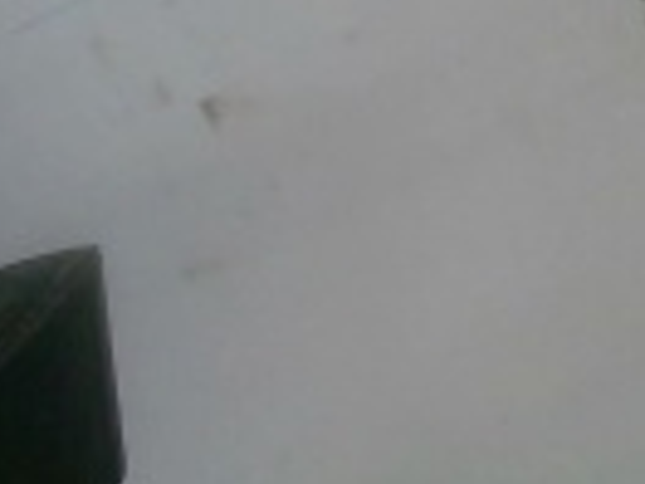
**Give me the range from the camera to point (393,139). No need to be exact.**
0.27 meters

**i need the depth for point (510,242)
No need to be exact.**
0.27 meters

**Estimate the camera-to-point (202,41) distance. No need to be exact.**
0.28 meters

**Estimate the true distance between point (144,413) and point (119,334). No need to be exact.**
0.02 meters

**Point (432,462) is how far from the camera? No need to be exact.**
0.28 meters

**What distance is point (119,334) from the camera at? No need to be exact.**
0.29 meters

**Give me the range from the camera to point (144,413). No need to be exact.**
0.29 meters

